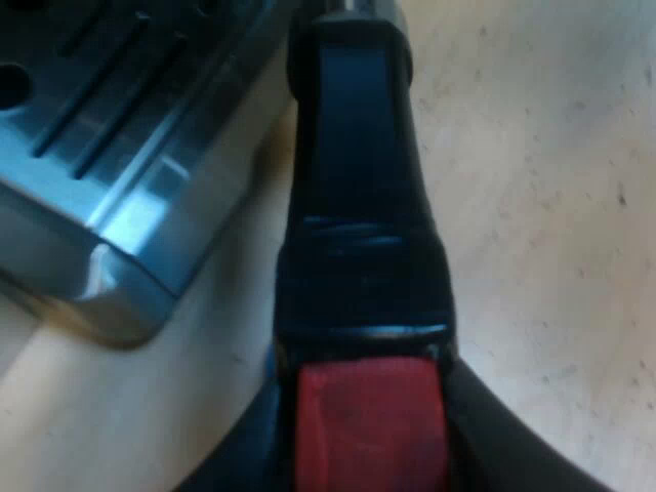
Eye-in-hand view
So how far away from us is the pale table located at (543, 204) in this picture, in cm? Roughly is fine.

29 centimetres.

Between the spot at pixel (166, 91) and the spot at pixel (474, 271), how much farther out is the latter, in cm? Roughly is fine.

5 centimetres.

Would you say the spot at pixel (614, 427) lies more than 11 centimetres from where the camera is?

Yes.

